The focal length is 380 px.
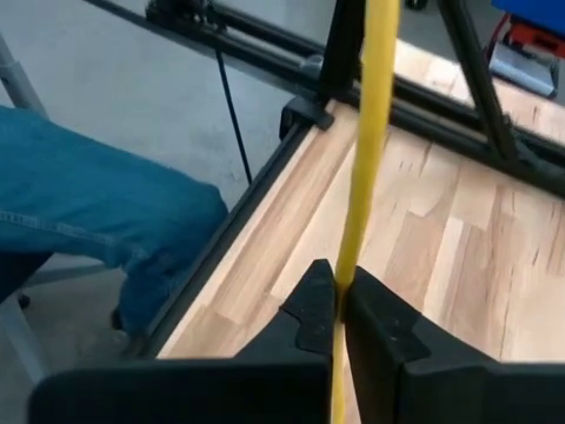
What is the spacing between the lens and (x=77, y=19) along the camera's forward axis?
69.62 inches

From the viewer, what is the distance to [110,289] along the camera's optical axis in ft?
3.559

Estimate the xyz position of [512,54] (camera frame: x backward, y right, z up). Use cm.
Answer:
(-178.8, 111.9, 76.4)

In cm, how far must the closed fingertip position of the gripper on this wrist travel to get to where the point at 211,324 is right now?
24.0

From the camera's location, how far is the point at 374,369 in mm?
72

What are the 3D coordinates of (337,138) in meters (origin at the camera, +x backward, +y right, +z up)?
(-0.456, 0.066, 0.088)

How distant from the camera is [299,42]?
1.701 ft

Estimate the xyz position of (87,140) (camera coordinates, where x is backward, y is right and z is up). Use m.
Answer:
(-0.539, -0.267, 0.098)

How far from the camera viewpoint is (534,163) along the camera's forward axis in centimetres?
43.4

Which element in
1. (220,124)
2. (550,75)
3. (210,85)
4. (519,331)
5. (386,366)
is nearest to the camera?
(386,366)

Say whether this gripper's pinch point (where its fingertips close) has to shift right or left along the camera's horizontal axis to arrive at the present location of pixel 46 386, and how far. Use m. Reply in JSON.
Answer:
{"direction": "left", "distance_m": 0.038}

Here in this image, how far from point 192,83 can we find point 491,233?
4.800 ft

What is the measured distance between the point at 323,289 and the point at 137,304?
0.710 metres

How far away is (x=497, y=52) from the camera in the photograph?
1783mm

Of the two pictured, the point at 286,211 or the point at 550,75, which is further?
the point at 550,75

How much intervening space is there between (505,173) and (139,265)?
1.593ft

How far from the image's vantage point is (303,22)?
1925 mm

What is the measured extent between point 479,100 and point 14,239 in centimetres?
61.8

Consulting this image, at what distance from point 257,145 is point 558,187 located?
1130 mm

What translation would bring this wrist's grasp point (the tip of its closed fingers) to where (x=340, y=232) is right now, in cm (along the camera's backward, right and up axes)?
(-27.6, 4.3, -0.2)

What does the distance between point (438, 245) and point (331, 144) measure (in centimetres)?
16.7

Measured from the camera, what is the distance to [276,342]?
0.063 meters

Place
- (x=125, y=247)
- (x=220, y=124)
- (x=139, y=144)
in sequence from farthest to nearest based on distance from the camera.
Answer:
1. (x=220, y=124)
2. (x=139, y=144)
3. (x=125, y=247)

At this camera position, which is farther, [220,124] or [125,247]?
[220,124]

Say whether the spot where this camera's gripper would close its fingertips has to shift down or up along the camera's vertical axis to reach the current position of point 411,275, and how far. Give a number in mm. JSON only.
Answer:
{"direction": "down", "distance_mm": 42}

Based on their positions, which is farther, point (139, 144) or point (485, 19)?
point (485, 19)

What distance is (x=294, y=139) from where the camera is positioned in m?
0.449
